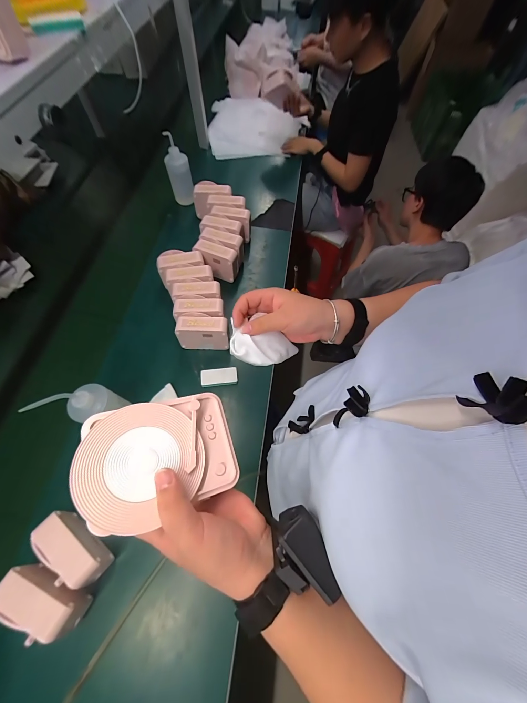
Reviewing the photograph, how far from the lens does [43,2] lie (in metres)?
0.535

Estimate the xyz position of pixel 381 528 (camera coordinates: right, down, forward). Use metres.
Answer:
(0.082, 0.123, 0.182)

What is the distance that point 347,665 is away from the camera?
20.9 centimetres

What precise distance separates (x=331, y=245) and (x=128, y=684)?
5.296 ft

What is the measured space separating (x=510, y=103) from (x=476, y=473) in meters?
1.966

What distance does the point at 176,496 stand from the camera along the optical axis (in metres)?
0.212

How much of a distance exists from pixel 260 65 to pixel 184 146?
1.734 ft

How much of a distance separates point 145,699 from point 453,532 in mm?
658

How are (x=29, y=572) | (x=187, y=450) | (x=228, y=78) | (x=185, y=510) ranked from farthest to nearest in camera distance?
(x=228, y=78)
(x=29, y=572)
(x=187, y=450)
(x=185, y=510)

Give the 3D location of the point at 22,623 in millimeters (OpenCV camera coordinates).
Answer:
(-360, 405, 392)

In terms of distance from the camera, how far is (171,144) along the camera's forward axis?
0.806 meters

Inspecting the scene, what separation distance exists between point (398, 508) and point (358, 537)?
0.037 metres

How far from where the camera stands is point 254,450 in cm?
61.1

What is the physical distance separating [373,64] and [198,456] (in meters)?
1.158

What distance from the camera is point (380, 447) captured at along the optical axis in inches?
8.34

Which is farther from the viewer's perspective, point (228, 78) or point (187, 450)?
point (228, 78)

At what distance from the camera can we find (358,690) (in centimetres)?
20.3

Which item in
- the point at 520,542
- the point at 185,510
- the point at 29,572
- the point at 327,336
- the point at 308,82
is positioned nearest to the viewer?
the point at 520,542

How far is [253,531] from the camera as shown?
9.50 inches

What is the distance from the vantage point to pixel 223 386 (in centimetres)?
66.5

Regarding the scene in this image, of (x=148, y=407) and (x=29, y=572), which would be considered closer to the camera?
(x=148, y=407)

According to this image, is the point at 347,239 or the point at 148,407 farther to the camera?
the point at 347,239

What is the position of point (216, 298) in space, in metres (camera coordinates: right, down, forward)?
(-0.121, -0.135, 0.673)
